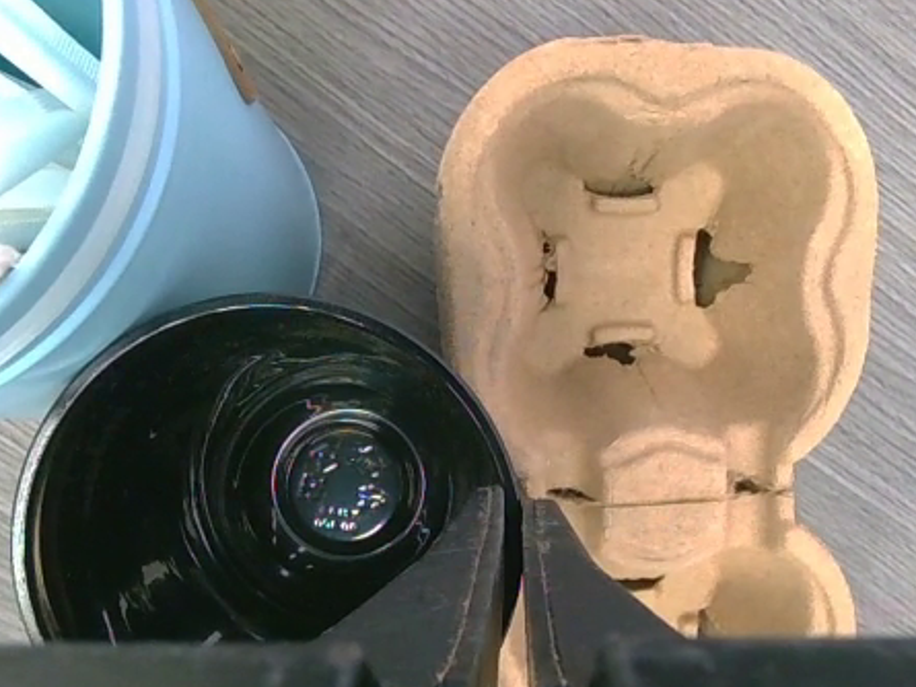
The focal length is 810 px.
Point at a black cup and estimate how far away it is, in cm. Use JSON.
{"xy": [256, 482], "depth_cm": 20.9}
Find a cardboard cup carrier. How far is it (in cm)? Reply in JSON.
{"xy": [676, 256], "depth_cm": 23.0}
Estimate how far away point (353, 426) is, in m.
0.22
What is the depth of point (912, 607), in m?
0.28
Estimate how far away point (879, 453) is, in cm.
27.6
